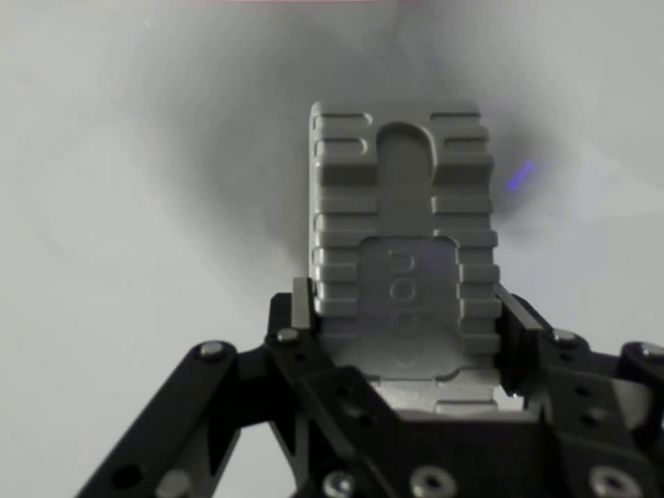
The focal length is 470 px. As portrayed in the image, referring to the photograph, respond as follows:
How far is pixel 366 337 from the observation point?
13.6cm

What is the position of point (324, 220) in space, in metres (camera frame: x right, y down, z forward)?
(-0.002, -0.008, 0.136)

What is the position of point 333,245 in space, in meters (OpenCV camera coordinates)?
(0.000, -0.001, 0.135)

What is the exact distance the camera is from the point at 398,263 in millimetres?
138

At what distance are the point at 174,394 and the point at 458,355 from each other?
0.080 meters

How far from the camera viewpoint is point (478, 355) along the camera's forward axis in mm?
140

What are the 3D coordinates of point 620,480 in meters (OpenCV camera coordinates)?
(0.045, 0.036, 0.077)

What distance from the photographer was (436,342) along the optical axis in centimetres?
13.8

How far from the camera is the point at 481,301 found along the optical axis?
13.9 cm

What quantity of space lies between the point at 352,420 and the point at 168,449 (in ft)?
0.111

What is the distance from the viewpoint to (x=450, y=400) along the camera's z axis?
13.7 centimetres

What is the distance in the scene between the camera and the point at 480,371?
0.140 meters

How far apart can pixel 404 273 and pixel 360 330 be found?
2.1 centimetres

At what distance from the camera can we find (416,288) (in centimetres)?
13.8

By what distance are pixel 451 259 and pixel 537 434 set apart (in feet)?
0.185

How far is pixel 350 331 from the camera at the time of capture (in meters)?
0.136
